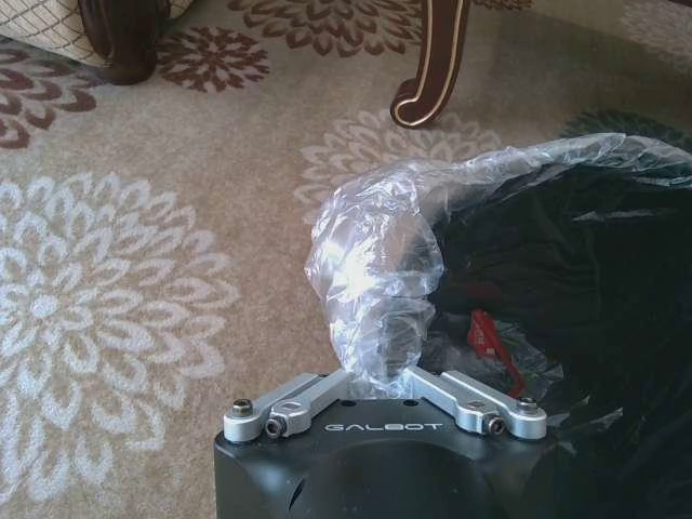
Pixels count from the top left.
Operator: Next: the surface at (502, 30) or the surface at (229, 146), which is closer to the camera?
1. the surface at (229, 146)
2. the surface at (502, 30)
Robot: 1
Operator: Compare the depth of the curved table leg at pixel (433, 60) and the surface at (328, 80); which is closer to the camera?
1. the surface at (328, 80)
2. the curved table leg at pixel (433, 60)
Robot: 2
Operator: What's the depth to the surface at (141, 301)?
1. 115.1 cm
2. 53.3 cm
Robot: 2
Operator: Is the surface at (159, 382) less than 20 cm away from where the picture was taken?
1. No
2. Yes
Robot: 1
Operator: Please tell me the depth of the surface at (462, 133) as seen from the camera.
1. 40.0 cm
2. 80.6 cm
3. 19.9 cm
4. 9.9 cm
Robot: 2
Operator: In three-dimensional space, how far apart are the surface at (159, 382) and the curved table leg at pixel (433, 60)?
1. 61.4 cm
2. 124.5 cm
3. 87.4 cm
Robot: 1
